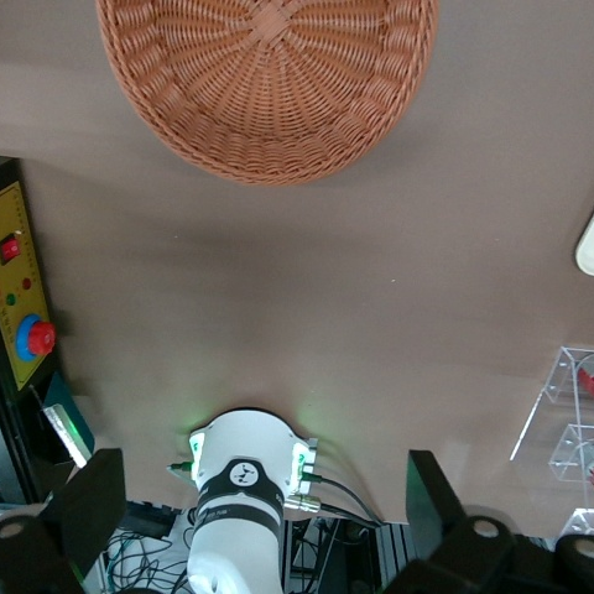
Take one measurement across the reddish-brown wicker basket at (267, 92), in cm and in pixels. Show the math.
Physical size ≈ 26.7 cm
Opposite edges: (125, 92), (413, 92)
Size in pixels = 413 - 125 = 288 px
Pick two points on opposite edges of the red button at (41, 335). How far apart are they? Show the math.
Physical size ≈ 3.9 cm
Opposite edges: (41, 322), (41, 354)
Size in pixels = 354 - 322 = 32 px
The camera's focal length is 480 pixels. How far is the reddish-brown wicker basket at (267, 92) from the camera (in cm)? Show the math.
Depth = focal length * physical size / size in pixels = 480 * 26.7 / 288 = 44.5 cm
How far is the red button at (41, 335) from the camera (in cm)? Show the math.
Depth = focal length * physical size / size in pixels = 480 * 3.9 / 32 = 58.5 cm
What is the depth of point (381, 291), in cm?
61.9
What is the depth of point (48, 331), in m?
0.587
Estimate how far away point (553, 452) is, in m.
0.774
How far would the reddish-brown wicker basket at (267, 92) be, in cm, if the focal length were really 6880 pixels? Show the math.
Depth = focal length * physical size / size in pixels = 6880 * 26.7 / 288 = 637.8 cm
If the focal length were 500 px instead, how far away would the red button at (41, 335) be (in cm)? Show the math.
Depth = focal length * physical size / size in pixels = 500 * 3.9 / 32 = 60.9 cm
